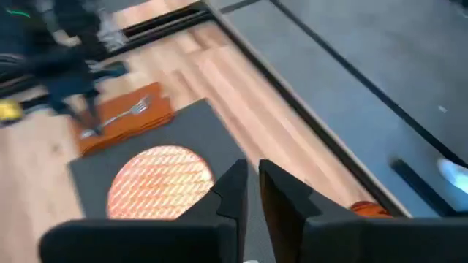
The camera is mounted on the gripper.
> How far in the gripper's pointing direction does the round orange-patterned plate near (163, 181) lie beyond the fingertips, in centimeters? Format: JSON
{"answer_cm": 34.3}
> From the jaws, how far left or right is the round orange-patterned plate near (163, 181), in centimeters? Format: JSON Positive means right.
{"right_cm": -16.1}
